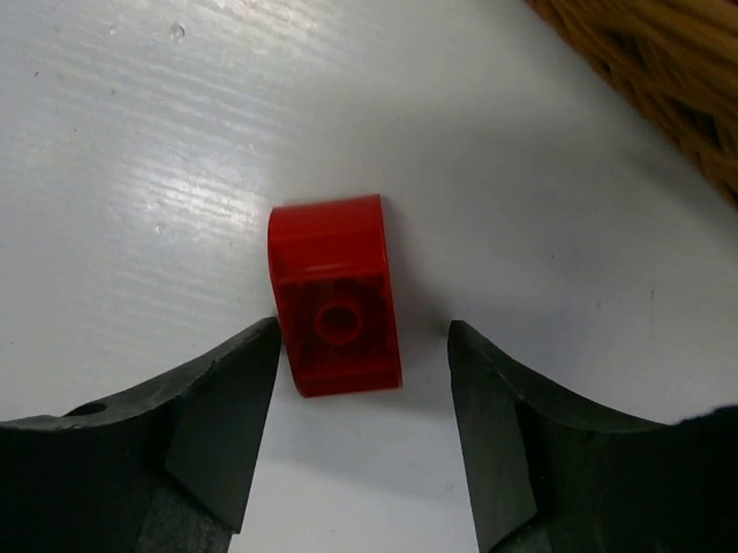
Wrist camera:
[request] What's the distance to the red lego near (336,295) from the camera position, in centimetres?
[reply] approx. 12.4 centimetres
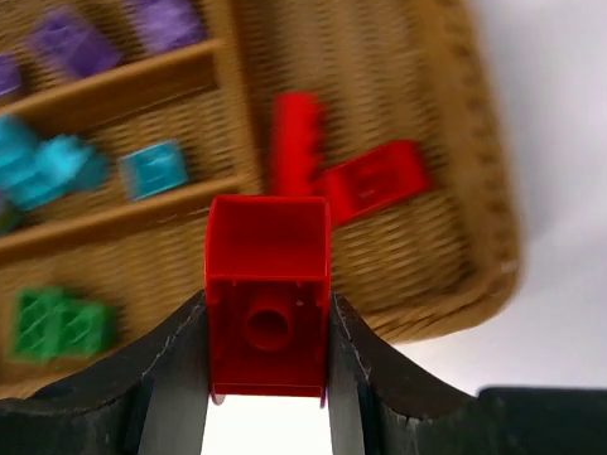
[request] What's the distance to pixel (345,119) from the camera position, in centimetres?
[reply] approx. 32.0 centimetres
